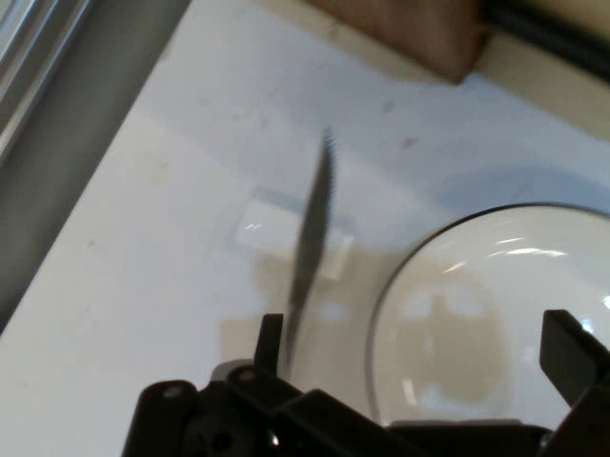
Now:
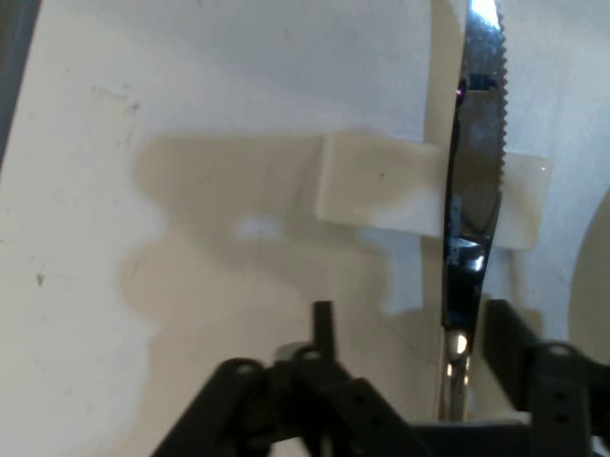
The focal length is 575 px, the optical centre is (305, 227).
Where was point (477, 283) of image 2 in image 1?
[301, 297]
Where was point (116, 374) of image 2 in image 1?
[108, 311]
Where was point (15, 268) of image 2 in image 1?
[75, 240]
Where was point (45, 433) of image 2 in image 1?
[60, 337]
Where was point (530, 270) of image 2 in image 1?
[339, 302]
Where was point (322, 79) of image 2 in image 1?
[257, 175]
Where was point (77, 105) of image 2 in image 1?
[133, 162]
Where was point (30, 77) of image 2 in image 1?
[115, 143]
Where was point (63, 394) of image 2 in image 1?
[77, 316]
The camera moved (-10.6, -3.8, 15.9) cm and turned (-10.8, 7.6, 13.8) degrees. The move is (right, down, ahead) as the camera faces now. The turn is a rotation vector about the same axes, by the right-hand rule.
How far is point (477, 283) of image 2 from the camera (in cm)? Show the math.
Same point in image 1: (301, 297)
Lens distortion: small
Without the rotation = (301, 297) rotated by (10.8, -7.6, -13.8) degrees = (229, 197)
Parallax in x = 229 - 477 = -248 px
Pixels from centre = 229 - 305 = -76 px
Depth = (focal length × move right - pixels from centre × move ahead) / parallax = (575 × (-10.6) - (-76) × 15.9) / (-248) = (-6095 - (-1208.4)) / (-248) = -4886.6 / (-248) = 19.7 cm
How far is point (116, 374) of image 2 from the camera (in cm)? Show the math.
Same point in image 1: (108, 311)
Lens distortion: small
Without the rotation = (108, 311) rotated by (10.8, -7.6, -13.8) degrees = (37, 260)
Parallax in y = 260 - 374 = -114 px
Pixels from centre = 260 - 227 = 33 px
Depth = (focal length × move down - pixels from centre × move ahead) / parallax = (575 × (-3.8) - 33 × 15.9) / (-114) = (-2185 - 524.7) / (-114) = -2709.7 / (-114) = 23.8 cm
